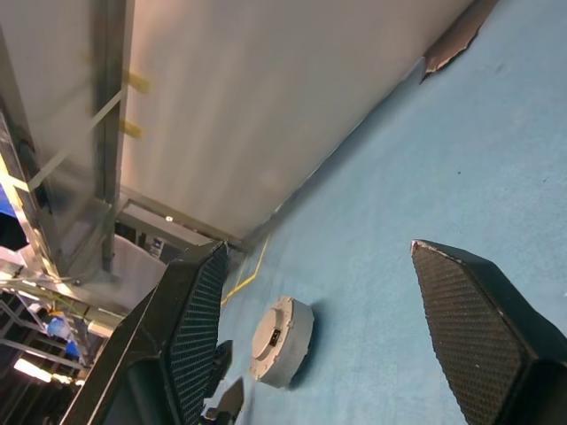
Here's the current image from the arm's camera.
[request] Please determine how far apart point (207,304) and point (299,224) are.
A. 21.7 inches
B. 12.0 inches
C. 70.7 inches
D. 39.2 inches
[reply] A.
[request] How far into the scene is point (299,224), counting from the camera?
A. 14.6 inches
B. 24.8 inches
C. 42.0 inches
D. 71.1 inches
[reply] B.
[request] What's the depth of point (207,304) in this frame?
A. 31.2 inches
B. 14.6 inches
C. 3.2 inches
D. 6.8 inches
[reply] C.
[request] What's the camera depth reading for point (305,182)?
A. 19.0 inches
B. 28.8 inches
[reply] B.
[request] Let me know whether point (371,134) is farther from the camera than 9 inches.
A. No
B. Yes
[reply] B.
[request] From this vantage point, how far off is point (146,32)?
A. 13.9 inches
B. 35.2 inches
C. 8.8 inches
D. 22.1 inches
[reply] D.
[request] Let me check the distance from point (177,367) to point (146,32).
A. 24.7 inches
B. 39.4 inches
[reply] A.
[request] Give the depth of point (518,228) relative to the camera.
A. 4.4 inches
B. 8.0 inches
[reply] B.
